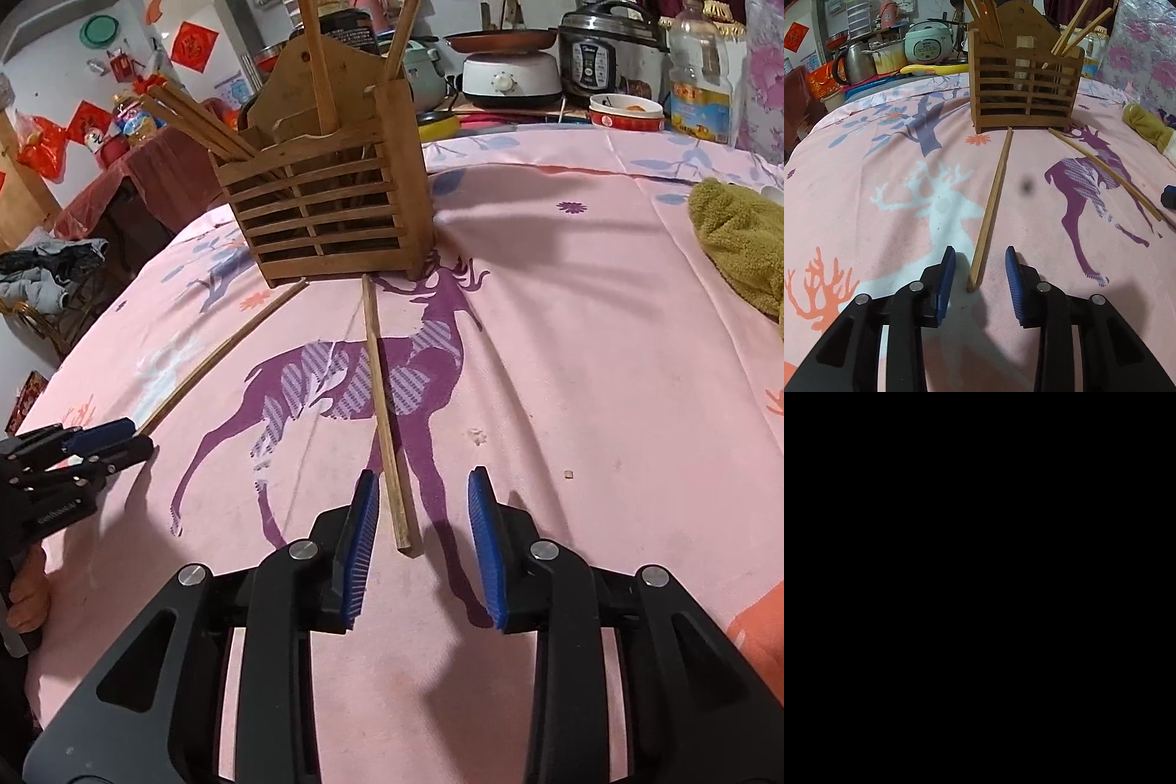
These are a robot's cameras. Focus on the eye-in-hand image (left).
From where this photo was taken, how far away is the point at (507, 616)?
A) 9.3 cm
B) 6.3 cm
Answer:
B
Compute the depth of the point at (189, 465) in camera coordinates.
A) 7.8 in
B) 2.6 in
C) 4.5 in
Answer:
A
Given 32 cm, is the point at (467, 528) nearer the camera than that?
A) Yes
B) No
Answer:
A
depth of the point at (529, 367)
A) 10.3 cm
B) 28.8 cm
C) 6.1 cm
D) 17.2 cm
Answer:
D
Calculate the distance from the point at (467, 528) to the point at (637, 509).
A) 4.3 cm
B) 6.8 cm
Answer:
B
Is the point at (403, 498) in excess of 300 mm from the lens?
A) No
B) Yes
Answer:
A
